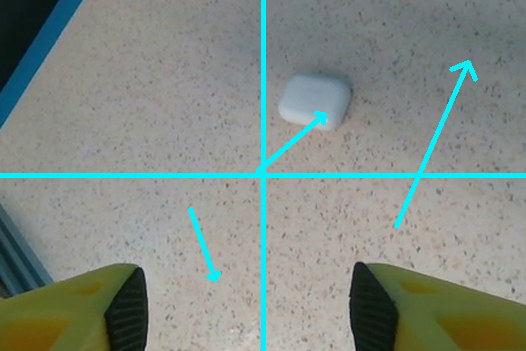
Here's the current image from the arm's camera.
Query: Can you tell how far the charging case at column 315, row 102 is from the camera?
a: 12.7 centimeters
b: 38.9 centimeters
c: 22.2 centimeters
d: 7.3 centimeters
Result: b
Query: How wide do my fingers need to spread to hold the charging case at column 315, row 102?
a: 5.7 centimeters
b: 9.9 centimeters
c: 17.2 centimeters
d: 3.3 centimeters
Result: a
